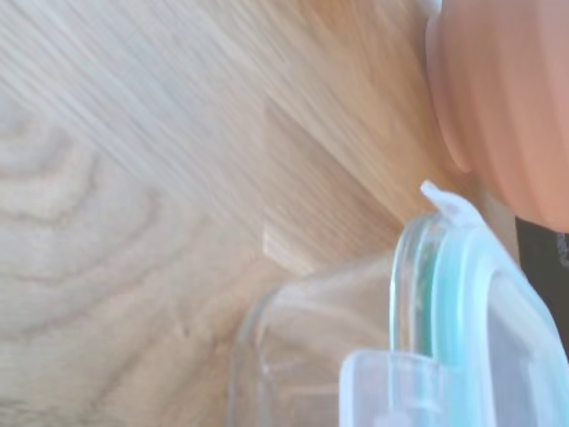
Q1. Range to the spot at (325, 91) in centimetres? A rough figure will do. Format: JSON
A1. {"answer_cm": 29}

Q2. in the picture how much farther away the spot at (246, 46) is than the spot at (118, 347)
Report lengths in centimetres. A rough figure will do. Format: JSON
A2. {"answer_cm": 7}

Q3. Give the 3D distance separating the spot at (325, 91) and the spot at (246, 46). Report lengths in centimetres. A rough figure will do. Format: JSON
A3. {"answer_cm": 6}

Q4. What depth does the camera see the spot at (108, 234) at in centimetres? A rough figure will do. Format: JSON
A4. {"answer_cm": 17}

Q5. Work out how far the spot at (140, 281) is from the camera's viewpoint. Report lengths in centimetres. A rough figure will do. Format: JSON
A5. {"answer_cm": 17}

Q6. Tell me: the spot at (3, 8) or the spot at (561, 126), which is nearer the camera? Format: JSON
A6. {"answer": "spot at (3, 8)"}

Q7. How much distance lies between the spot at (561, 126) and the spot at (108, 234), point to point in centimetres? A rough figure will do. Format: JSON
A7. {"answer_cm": 26}

